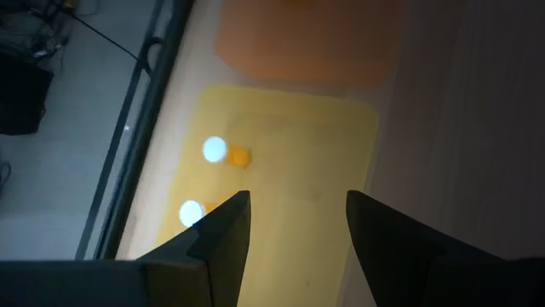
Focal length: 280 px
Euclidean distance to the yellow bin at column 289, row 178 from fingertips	197 millimetres.
